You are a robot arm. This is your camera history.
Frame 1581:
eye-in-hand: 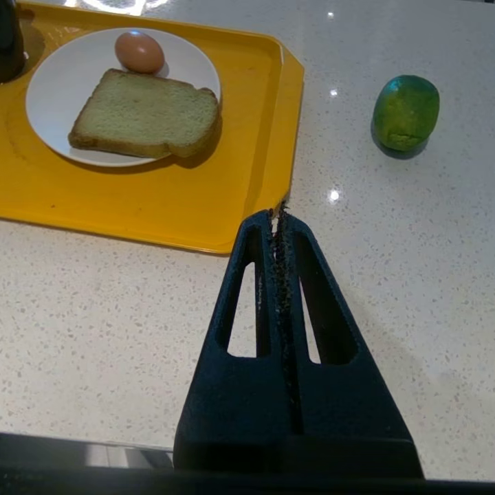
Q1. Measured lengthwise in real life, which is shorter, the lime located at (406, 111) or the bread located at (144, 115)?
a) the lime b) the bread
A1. a

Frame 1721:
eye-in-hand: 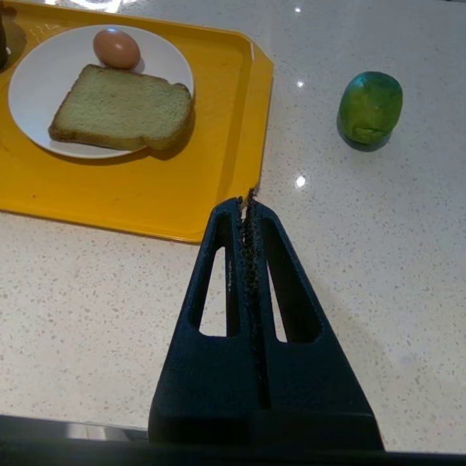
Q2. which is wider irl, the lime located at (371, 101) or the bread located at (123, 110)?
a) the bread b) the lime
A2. a

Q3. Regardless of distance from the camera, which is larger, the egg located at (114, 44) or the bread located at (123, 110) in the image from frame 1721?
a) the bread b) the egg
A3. a

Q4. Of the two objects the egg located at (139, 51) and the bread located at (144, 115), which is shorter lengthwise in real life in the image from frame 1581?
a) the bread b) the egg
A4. b

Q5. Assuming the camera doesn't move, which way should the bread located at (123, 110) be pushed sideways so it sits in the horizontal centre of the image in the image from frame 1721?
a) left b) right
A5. b

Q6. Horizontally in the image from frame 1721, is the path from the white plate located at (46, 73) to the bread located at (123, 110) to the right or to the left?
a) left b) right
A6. b

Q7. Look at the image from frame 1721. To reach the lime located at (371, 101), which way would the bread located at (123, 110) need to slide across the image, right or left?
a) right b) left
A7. a

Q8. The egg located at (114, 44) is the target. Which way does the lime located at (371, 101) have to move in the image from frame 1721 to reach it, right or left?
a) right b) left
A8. b

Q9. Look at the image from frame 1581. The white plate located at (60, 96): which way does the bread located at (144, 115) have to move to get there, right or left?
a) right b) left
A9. b

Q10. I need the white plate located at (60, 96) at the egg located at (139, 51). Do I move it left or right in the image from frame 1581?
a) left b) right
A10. b

